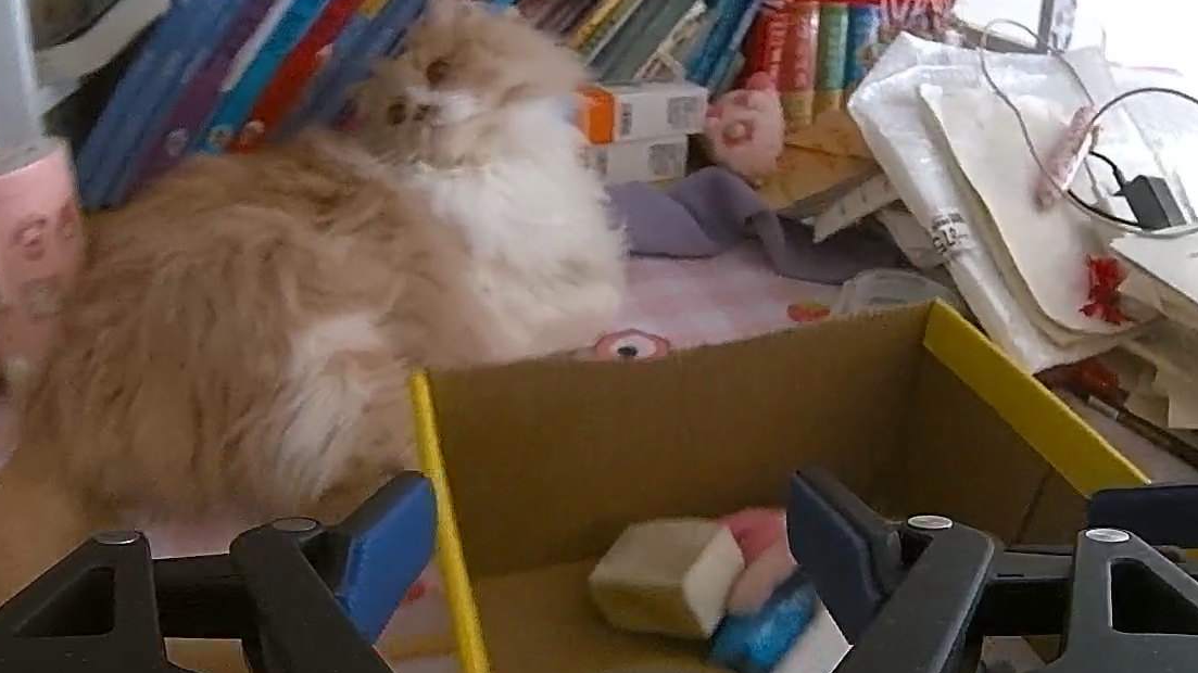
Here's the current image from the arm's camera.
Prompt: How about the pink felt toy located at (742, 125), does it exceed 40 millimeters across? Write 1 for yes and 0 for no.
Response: 1

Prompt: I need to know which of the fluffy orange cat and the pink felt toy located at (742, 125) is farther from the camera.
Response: The pink felt toy is deeper.

